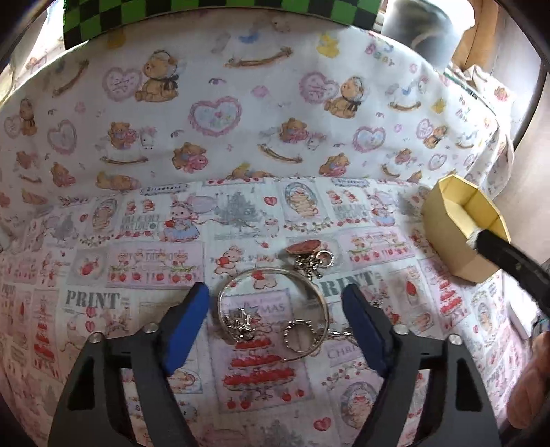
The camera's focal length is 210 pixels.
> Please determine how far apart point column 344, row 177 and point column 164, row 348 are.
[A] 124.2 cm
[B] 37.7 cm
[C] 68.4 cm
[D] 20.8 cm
D
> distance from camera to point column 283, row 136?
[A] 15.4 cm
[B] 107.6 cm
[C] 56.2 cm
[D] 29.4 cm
A
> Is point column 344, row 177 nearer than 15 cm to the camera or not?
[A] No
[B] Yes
A
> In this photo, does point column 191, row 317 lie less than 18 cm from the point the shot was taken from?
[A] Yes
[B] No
A
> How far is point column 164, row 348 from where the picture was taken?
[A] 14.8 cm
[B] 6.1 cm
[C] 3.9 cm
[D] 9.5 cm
B
